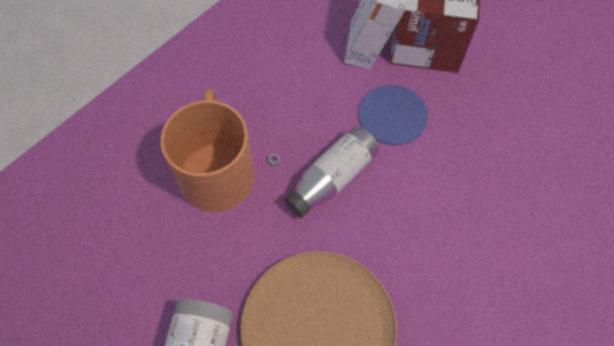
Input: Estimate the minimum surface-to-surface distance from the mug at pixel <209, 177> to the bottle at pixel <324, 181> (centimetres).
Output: 4.4
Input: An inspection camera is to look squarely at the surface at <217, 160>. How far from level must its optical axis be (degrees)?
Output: 90
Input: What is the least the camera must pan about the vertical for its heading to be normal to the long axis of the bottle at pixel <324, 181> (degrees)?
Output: 46
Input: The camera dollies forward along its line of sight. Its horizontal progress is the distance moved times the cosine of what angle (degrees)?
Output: 64
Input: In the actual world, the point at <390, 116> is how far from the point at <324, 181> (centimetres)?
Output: 14.2
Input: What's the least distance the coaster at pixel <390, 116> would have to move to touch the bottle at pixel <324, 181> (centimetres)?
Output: 1.8
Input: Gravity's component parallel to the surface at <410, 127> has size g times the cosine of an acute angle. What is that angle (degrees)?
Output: 90
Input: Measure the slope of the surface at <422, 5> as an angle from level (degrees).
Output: 0
